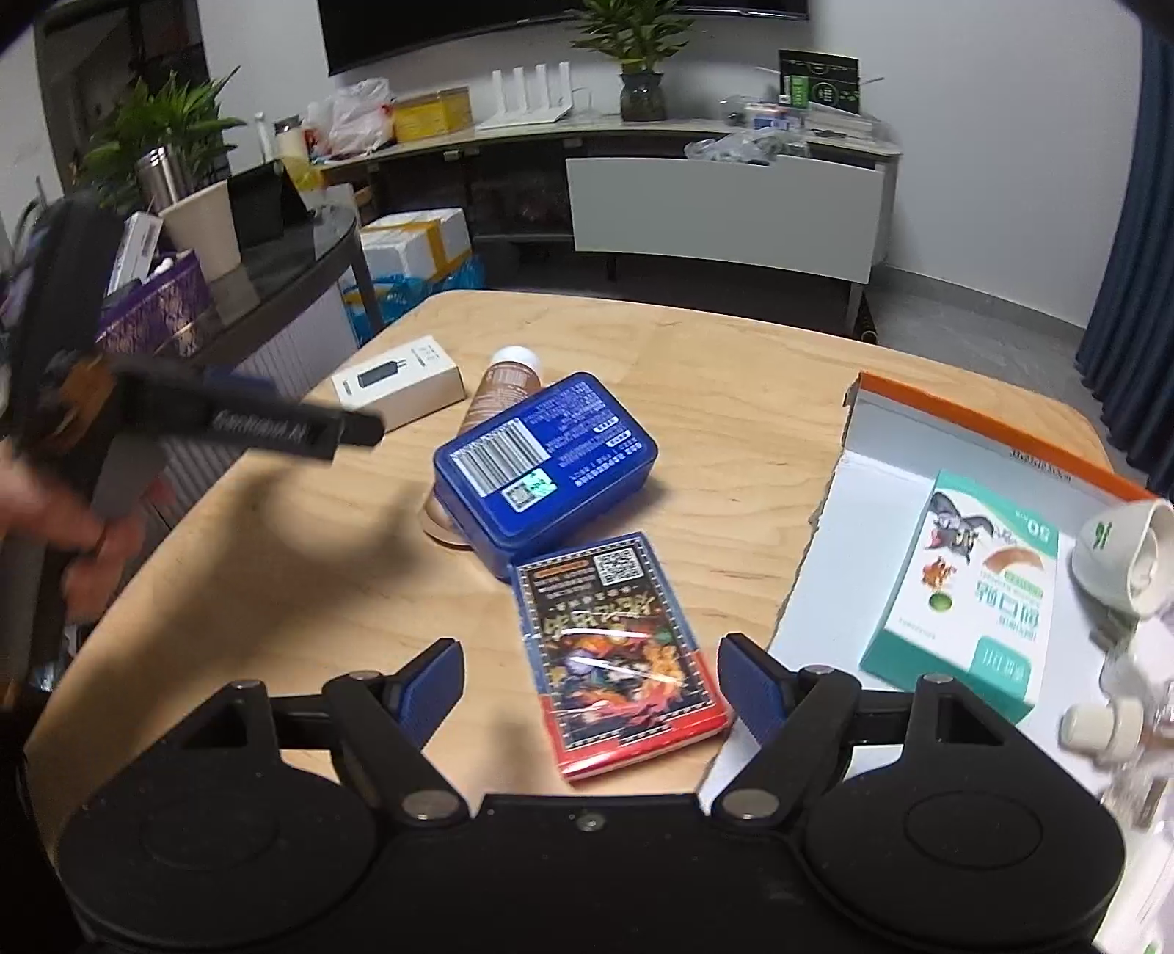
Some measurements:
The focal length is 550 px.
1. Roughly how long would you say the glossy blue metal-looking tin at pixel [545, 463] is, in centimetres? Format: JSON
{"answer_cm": 9.3}
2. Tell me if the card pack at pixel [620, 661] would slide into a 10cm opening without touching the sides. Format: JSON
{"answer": true}
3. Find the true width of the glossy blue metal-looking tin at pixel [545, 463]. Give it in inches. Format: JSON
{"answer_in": 2.5}
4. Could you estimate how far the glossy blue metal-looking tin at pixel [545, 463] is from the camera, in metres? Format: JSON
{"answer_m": 0.231}
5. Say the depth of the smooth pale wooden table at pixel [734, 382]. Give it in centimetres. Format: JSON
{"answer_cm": 33.0}
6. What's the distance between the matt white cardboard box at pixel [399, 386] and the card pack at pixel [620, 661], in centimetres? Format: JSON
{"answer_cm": 21.9}
